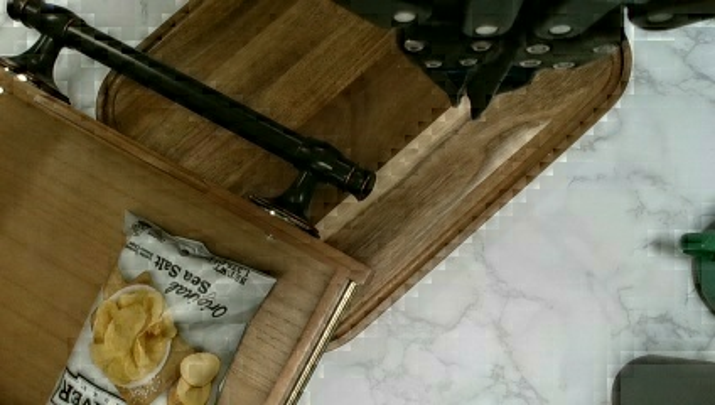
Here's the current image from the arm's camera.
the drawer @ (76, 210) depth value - 42 cm
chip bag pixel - (161, 329)
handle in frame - yes
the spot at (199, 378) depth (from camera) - 37 cm
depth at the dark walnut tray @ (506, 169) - 43 cm
